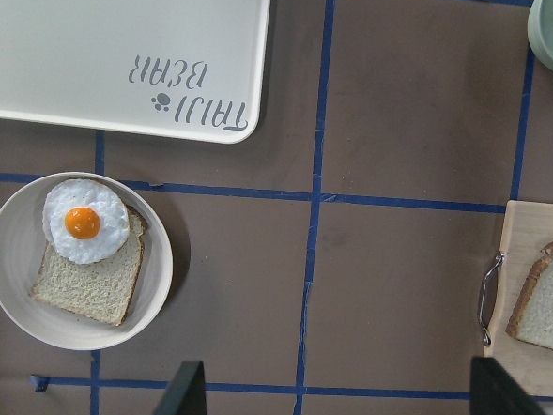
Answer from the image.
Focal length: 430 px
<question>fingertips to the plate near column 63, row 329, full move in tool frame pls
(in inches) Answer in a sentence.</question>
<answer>In the end effector's own frame, reaching the plate near column 63, row 329 takes a move of 11.2 inches to the left, 4.1 inches down and 12.7 inches forward.</answer>
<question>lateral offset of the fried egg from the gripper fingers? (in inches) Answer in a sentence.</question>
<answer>The lateral offset of the fried egg from the gripper fingertips is 9.5 inches to the left.</answer>
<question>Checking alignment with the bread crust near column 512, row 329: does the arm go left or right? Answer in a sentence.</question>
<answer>To grasp the bread crust near column 512, row 329, the jaws have to slide right.</answer>
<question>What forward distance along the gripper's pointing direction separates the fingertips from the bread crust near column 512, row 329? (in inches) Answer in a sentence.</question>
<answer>Along where the gripper points, the separation between its tips and the bread crust near column 512, row 329 is 13.6 inches.</answer>
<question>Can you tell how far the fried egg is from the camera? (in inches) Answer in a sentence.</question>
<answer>The depth at the fried egg is 17.9 inches.</answer>
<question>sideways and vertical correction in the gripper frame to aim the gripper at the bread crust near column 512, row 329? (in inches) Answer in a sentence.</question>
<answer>In gripper coordinates, pointing the fingers straight at the bread crust near column 512, row 329 calls for a shift of 9.3 inches to the right and 4.5 inches down.</answer>
